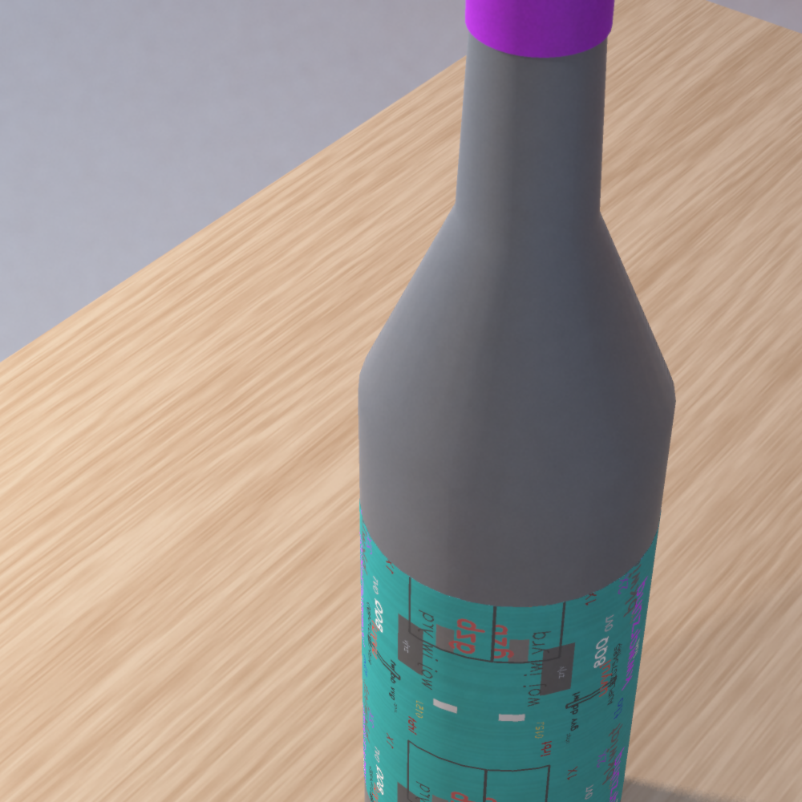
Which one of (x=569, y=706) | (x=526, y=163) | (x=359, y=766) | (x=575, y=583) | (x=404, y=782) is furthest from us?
(x=359, y=766)

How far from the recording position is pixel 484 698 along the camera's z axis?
1.450ft

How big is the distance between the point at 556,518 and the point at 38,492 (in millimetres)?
315

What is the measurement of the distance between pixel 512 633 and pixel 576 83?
139 mm

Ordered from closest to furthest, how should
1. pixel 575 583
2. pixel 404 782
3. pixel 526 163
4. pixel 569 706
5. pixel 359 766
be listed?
pixel 526 163 < pixel 575 583 < pixel 569 706 < pixel 404 782 < pixel 359 766

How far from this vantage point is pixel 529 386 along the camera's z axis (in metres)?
0.388

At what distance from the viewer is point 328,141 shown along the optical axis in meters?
2.579

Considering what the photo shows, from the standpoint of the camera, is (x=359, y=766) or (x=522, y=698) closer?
(x=522, y=698)

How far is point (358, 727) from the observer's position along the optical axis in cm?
58.1

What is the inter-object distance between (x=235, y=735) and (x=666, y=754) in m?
0.140

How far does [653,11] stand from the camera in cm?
94.8

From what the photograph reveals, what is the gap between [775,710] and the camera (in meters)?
0.587

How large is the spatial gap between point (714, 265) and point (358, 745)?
30.3 centimetres

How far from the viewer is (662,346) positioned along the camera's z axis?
0.732 meters

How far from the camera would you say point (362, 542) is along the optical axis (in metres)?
0.449

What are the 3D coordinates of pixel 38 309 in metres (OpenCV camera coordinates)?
(-0.466, -0.118, 2.276)

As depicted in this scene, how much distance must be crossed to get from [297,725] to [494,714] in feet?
0.494

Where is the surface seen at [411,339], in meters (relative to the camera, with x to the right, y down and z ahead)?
(0.002, -0.014, 0.400)

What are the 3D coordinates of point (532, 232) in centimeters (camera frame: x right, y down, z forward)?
(2.8, -3.6, 37.6)

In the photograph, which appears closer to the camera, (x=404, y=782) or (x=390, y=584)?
(x=390, y=584)

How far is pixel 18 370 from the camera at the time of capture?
2.360 ft

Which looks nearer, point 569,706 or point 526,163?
point 526,163

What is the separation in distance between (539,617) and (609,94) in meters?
0.510
